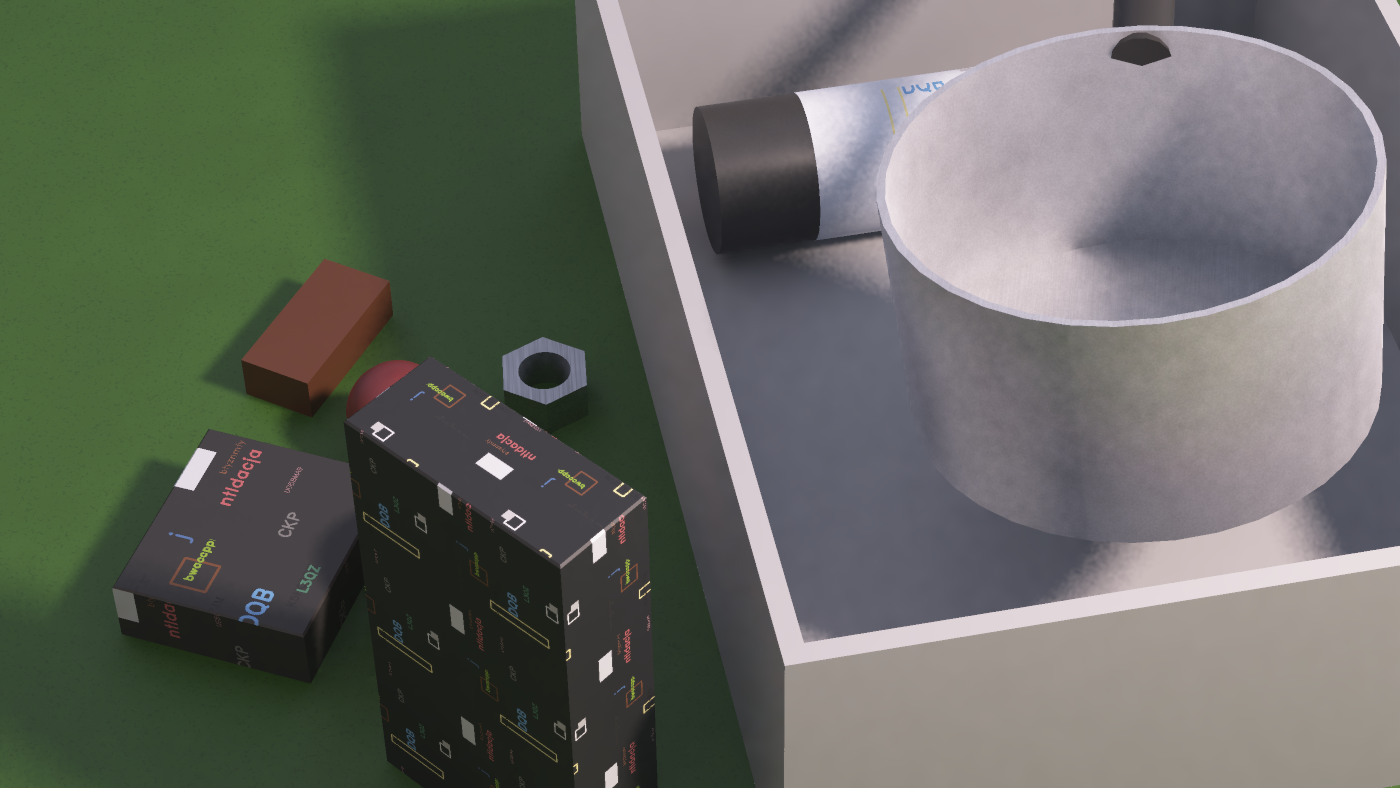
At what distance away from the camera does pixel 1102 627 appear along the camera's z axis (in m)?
1.090

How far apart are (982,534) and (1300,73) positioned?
21.5cm

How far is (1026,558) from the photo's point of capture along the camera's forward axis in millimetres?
1258

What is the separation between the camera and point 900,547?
126.2cm

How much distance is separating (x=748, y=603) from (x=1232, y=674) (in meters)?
0.162

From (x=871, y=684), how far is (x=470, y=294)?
342 millimetres

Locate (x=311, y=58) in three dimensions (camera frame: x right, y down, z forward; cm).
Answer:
(-16.9, -14.6, 146.9)

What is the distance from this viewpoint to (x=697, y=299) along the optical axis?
118.9cm

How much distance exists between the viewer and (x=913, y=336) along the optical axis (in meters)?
1.140

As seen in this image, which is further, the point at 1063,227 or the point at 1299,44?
the point at 1299,44

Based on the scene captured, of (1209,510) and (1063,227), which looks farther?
(1063,227)

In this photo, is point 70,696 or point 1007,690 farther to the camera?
point 70,696

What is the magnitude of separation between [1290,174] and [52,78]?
55.7 centimetres

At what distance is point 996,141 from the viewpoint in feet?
3.980

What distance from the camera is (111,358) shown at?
4.403 ft

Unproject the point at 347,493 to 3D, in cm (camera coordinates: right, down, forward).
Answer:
(-13.0, 3.7, 125.2)

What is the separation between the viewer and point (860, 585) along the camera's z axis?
4.099 ft
